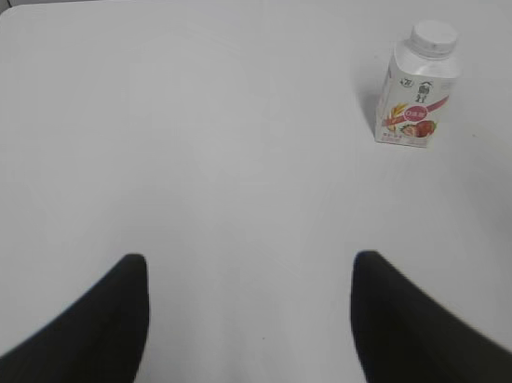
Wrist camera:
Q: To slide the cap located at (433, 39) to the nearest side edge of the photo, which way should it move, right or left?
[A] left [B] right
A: B
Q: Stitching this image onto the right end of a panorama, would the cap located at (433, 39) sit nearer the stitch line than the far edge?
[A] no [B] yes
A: A
